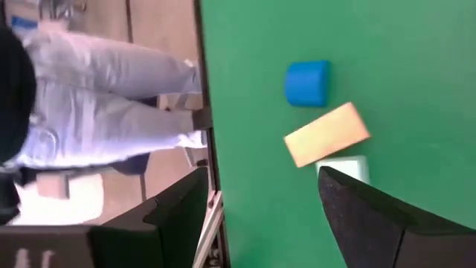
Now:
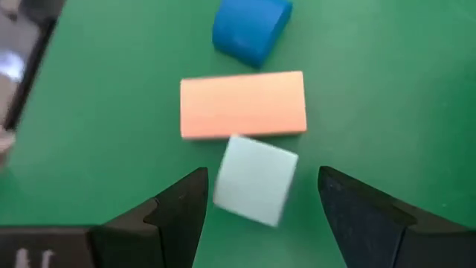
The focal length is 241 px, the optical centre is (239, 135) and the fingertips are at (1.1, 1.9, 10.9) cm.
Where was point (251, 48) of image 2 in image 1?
[313, 101]
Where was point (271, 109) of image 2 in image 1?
[341, 132]
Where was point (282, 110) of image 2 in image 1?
[349, 130]
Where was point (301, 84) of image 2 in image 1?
[354, 109]
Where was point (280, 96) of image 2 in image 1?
[344, 122]
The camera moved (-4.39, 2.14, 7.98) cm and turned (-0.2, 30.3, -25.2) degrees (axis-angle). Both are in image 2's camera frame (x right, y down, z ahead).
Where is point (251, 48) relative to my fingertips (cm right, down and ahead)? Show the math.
In image 1: (313, 101)
Lens distortion: small
With the camera's turn undone = (313, 101) rotated by (0.2, -30.3, 25.2) degrees = (194, 107)
Disparity in y = 107 − 48 = 59 px
Pixels from centre = 107 − 135 = -28 px
Depth = (focal length × move down − pixels from centre × move ahead) ÷ disparity = (241 × 2.14 − (-28) × 7.98) ÷ 59 = (515.74 − (-223.44)) ÷ 59 = 739.18 ÷ 59 = 12.5 cm
Right of the camera = (x − centre x) × depth ÷ focal length = (251 − 239) × 12.5 ÷ 241 = 0.6 cm
Down from the camera = (y − centre y) × depth ÷ focal length = (48 − 135) × 12.5 ÷ 241 = -4.5 cm
Offset = (right, down, depth) − fingertips = (0.6, -4.5, 12.5) − (1.1, 1.9, 10.9) = (-0.5, -6.4, 1.6) cm
If I closed now, would that point be between the fingertips? no
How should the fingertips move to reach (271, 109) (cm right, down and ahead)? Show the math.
In image 1: (341, 132)
Lens distortion: small
With the camera's turn undone = (341, 132) rotated by (0.2, -30.3, 25.2) degrees = (204, 145)
Disparity in x = 204 − 271 = -67 px
Pixels from centre = 204 − 239 = -35 px
Depth = (focal length × move right − pixels from centre × move ahead) ÷ disparity = (241 × (-4.39) − (-35) × 7.98) ÷ (-67) = (-1057.99 − (-279.3)) ÷ (-67) = -778.69 ÷ (-67) = 11.6 cm
Right of the camera = (x − centre x) × depth ÷ focal length = (271 − 239) × 11.6 ÷ 241 = 1.5 cm
Down from the camera = (y − centre y) × depth ÷ focal length = (109 − 135) × 11.6 ÷ 241 = -1.3 cm
Offset = (right, down, depth) − fingertips = (1.5, -1.3, 11.6) − (1.1, 1.9, 10.9) = (0.4, -3.2, 0.7) cm
If I closed now, would that point be between the fingertips? no
